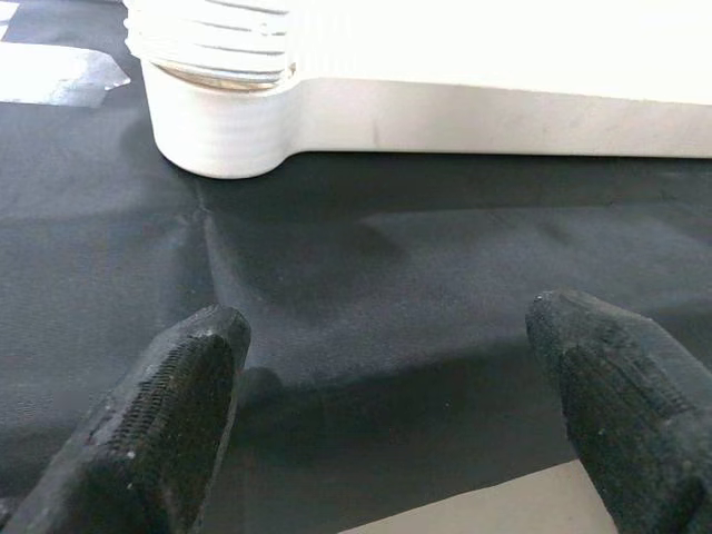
range delta pixel (646, 227) minus pixel (412, 287): 6.4 cm.
the socket located at (217, 122) range from camera: 15.9 cm.
farther one between pixel (379, 185) and pixel (211, 264): Pixel (379, 185).
pixel (356, 86) depth estimate: 17.6 cm.
lens-to-pixel (369, 248) distance: 17.3 cm.
line length pixel (356, 86) to the socket located at (217, 122): 5.5 cm.
range to pixel (429, 373): 13.8 cm.
direct distance pixel (429, 373)–pixel (369, 248): 5.5 cm.
